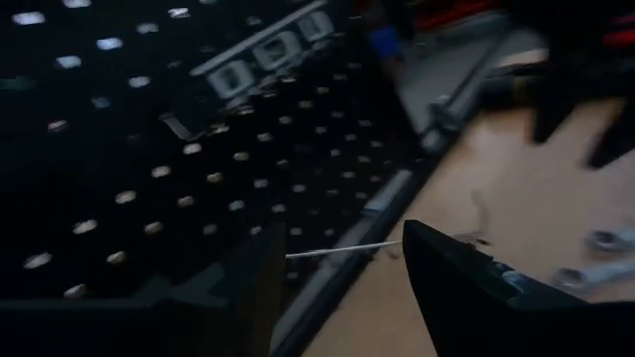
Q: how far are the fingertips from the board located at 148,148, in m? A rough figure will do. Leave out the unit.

0.21

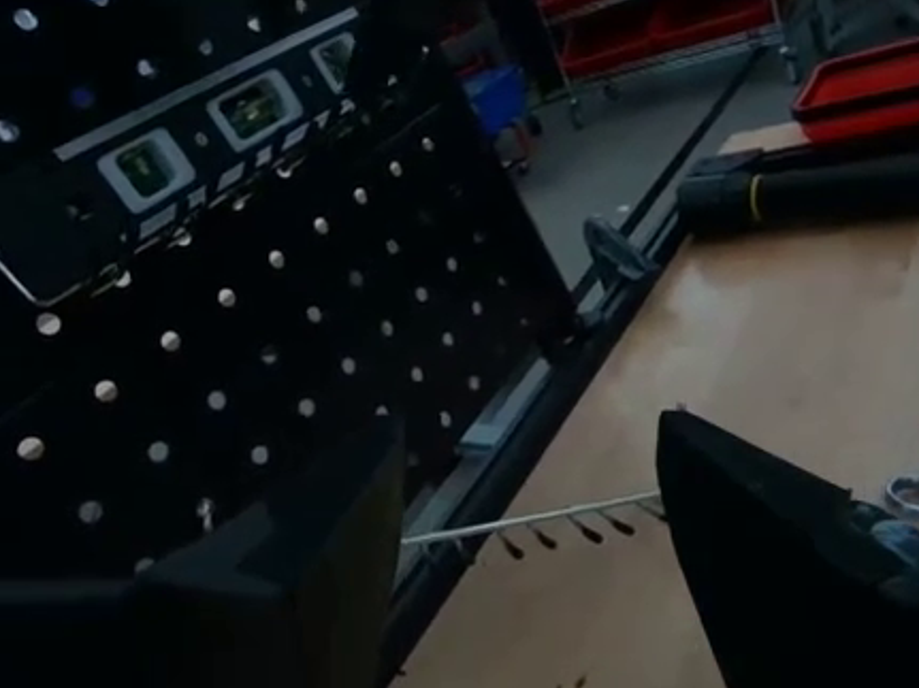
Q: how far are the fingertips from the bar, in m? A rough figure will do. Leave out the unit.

0.22

